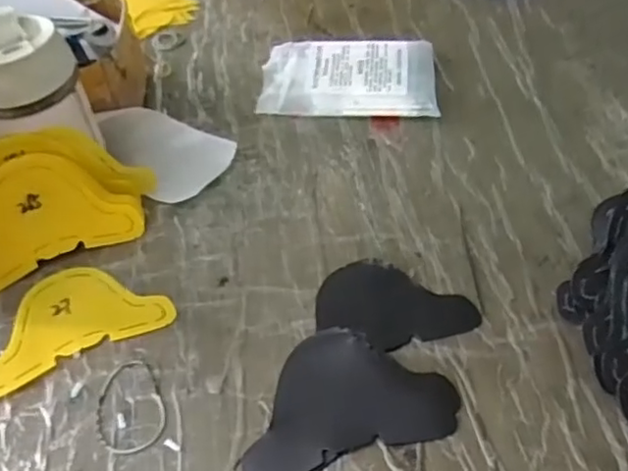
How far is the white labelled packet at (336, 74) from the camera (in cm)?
65.1
